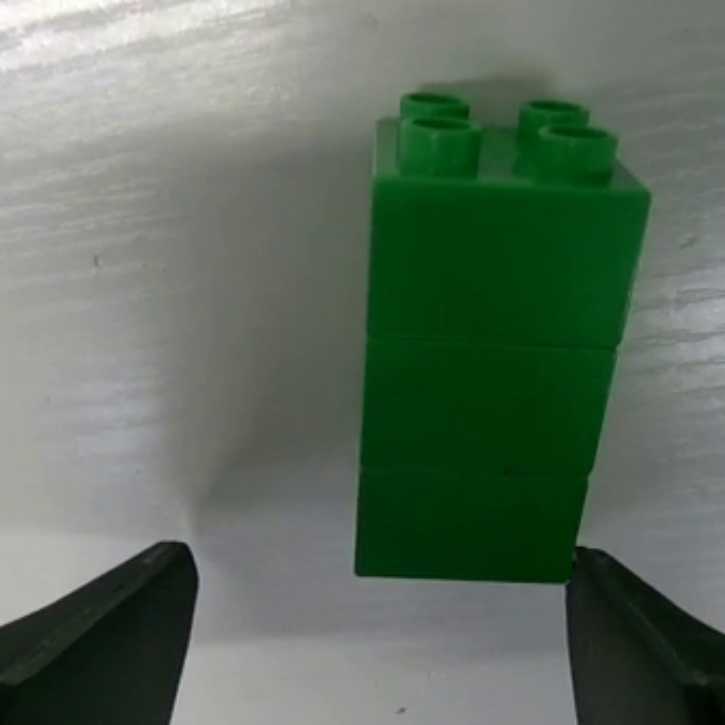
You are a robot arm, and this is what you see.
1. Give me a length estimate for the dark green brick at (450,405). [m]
0.031
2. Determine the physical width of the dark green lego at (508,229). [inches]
1.2
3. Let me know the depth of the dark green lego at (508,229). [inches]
3.9
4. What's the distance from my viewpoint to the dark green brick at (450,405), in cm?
11.0
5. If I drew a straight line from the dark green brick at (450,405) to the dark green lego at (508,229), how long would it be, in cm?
2.4
